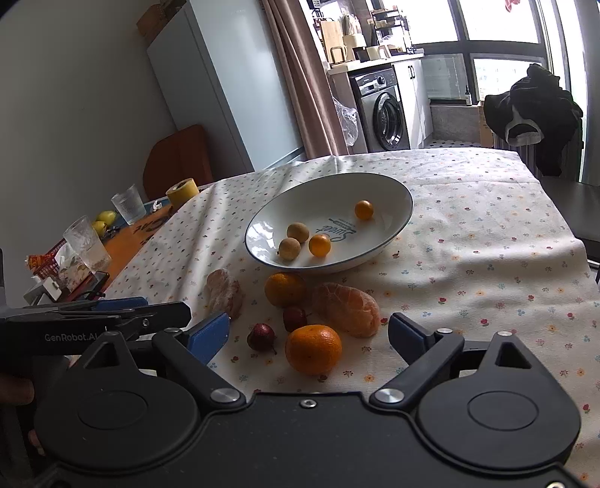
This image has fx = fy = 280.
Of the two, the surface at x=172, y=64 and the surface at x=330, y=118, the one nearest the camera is the surface at x=172, y=64.
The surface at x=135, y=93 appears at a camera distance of 110.0 cm.
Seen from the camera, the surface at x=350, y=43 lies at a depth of 171.8 cm.
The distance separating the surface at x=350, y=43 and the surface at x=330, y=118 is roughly 100.3 cm.
